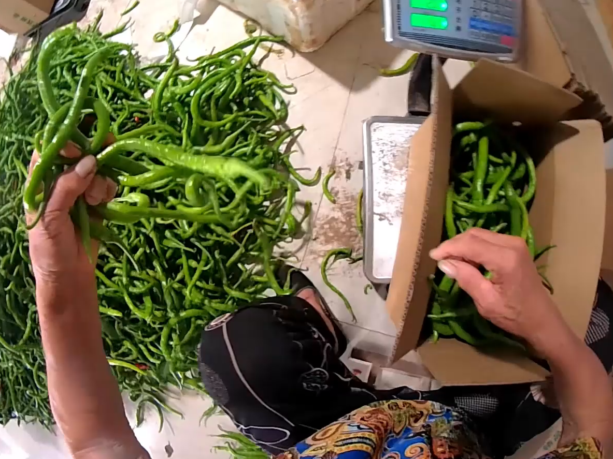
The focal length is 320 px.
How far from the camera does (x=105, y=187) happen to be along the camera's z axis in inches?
8.84

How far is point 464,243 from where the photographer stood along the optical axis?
256mm

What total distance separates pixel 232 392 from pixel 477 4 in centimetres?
59.1

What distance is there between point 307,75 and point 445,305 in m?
0.59

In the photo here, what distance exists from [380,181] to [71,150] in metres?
0.53

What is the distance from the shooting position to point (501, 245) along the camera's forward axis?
23.6cm

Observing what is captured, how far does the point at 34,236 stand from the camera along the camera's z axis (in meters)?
0.18

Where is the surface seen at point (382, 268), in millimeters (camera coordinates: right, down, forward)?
(149, 76, 601)

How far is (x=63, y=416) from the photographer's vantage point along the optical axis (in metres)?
0.20

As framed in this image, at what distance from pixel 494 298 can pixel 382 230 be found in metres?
0.37

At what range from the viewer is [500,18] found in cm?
33.5

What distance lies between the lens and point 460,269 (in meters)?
0.27

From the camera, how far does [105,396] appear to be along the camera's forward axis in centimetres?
24.3

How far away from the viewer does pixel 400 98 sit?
27.34 inches

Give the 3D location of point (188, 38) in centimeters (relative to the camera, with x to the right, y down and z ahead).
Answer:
(-30.7, -53.4, 72.1)

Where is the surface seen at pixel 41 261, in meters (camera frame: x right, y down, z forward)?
(-0.205, 0.027, 0.184)

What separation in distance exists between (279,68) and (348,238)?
1.449 feet
